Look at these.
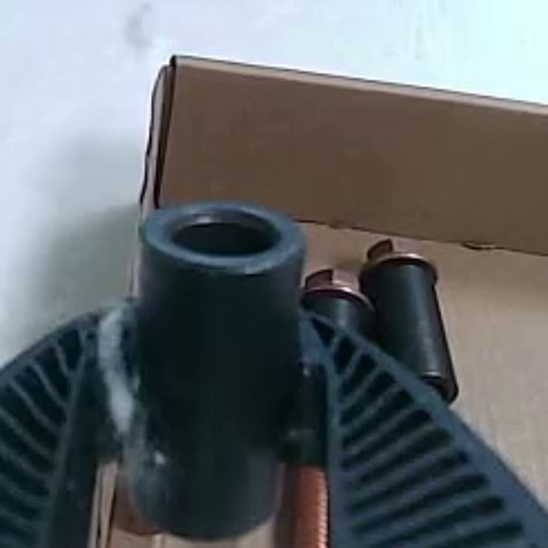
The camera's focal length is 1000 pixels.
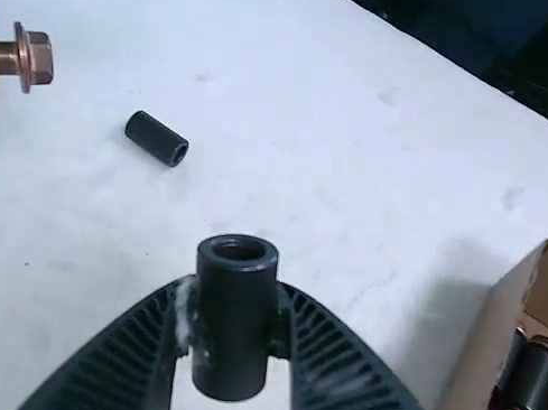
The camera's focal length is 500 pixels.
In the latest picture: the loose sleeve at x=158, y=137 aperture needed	18 millimeters
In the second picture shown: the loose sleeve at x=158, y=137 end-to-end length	37 millimeters
